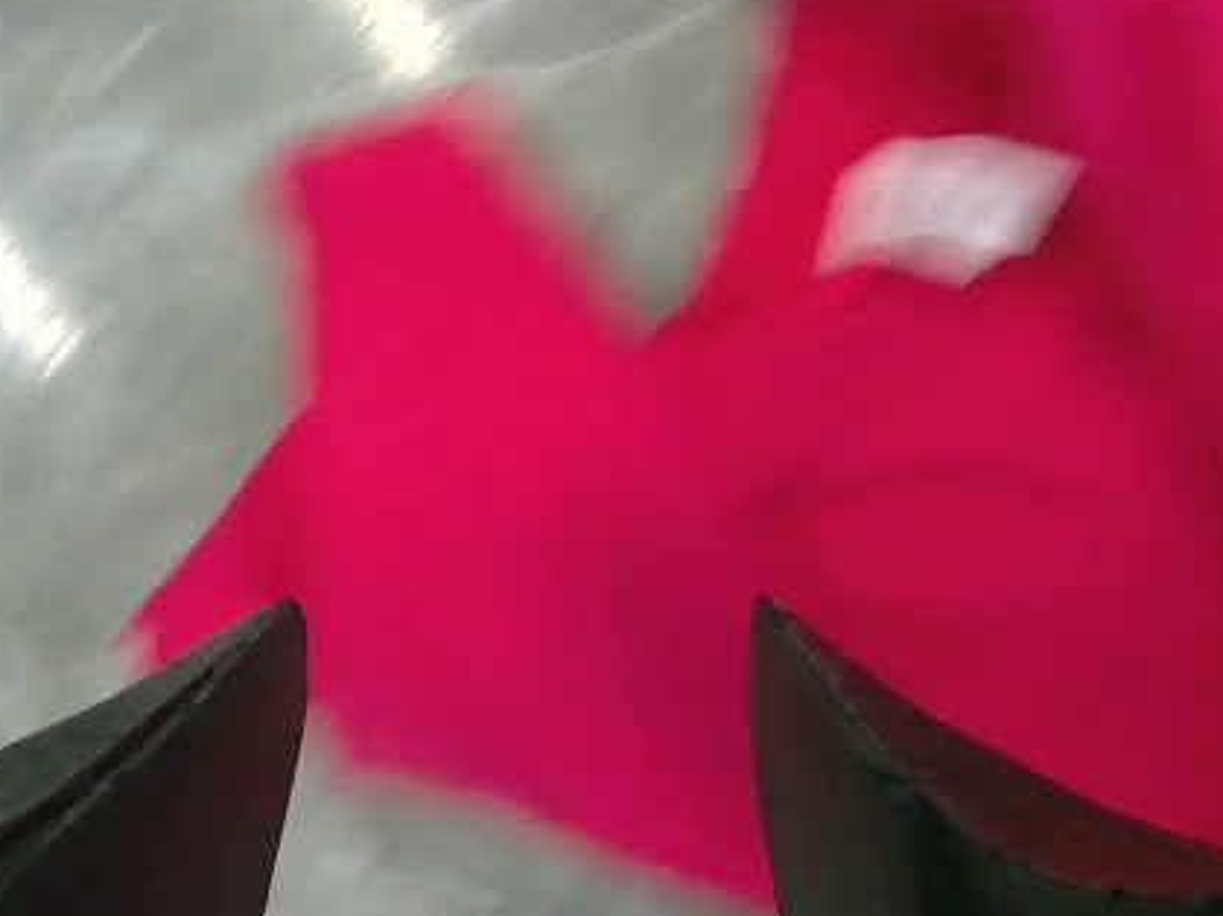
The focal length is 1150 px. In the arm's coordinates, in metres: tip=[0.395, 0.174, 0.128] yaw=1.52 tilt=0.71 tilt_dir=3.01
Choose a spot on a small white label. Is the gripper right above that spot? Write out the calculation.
Small white label: at (950, 202)
Spot straight below the gripper: (509, 506)
Gap right in the image ≈ 0.092 m
Gap up in the image ≈ 0.062 m
Image right, in the arm's axes = (cos(yaw), sin(yaw)) = (cos(1.52), sin(1.52)) = (0.051, 0.999)
Image up, in the arm's axes = (-sin(yaw), cos(yaw)) = (-0.999, 0.051)
Move = gap right × image right + gap up × image up = 0.092 × (0.051, 0.999) + 0.062 × (-0.999, 0.051) = (-0.057, 0.095) m
New position = tip + move = (0.395, 0.174) + (-0.057, 0.095) = (0.338, 0.269) m
Distance to move = √((-0.057)² + 0.095²) = 0.111 m
Lined up (within 0.02 m)? 0.111 ≥ 0.02, so no
